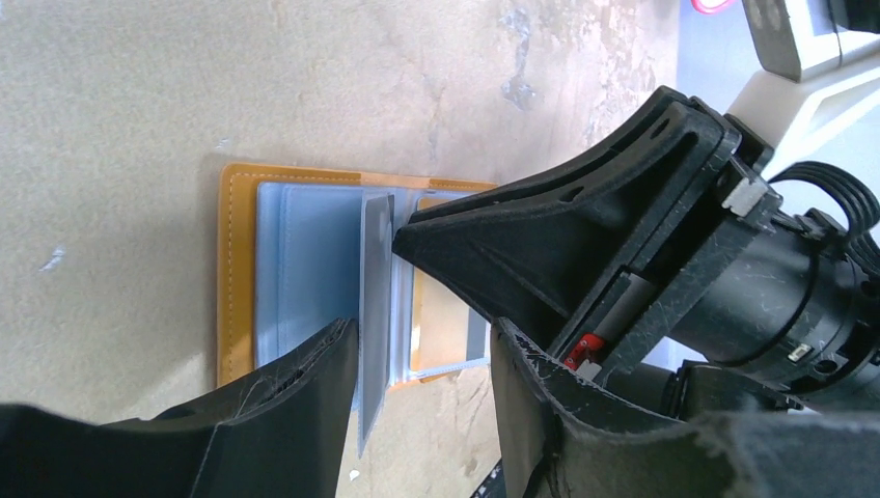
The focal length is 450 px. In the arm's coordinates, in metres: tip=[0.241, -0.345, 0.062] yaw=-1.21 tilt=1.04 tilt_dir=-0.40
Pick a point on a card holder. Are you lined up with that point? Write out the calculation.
Card holder: pixel (236, 280)
Going straight down, the gripper lands at: (336, 303)
Error right in the image ~ -0.037 m
Error up in the image ~ 0.014 m
Image right, in the arm's axes = (cos(yaw), sin(yaw)) = (cos(-1.21), sin(-1.21)) = (0.353, -0.936)
Image up, in the arm's axes = (-sin(yaw), cos(yaw)) = (0.936, 0.353)
Move = error right * image right + error up * image up = -0.037 * (0.353, -0.936) + 0.014 * (0.936, 0.353) = (0.000, 0.040) m
Target = tip + move = (0.241, -0.345) + (0.000, 0.040) = (0.241, -0.305) m
Distance to move = sqrt(0.000**2 + 0.040**2) = 0.040 m
Lined up (within 0.02 m)? 0.040 >= 0.02, so no
